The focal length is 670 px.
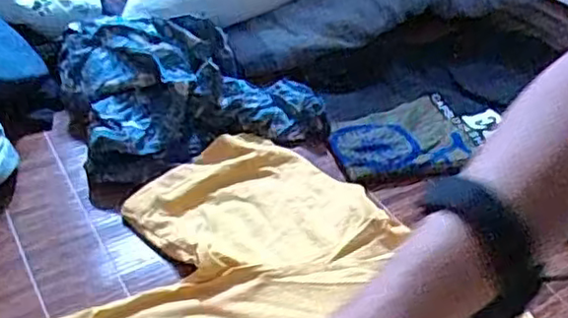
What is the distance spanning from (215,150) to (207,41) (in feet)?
0.422

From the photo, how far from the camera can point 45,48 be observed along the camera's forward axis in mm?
747

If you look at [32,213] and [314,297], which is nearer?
[314,297]

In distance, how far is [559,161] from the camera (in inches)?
13.43

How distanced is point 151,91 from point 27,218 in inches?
6.58

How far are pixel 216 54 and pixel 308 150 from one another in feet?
0.482

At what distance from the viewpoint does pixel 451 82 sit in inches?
29.93

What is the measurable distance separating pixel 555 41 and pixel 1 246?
2.224 ft

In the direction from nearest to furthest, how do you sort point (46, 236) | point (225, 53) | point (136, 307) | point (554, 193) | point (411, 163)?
point (554, 193), point (136, 307), point (46, 236), point (411, 163), point (225, 53)

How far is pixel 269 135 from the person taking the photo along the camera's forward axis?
0.676 metres

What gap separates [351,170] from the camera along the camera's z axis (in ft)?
2.103

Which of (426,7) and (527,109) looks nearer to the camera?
(527,109)

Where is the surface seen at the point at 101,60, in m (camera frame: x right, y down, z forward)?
(-0.186, -0.100, 0.677)

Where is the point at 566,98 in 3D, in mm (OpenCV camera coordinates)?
(148, -32, 355)

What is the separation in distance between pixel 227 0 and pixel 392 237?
334 mm

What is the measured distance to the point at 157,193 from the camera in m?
0.605

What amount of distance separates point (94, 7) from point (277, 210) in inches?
14.31

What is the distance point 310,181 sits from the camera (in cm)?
64.0

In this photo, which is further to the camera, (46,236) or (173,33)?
(173,33)

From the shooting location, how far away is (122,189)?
62.4cm

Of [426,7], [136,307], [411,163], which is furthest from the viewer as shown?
[426,7]

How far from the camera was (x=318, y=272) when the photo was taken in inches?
21.66

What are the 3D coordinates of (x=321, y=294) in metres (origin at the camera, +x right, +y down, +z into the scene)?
(0.030, 0.109, 0.536)
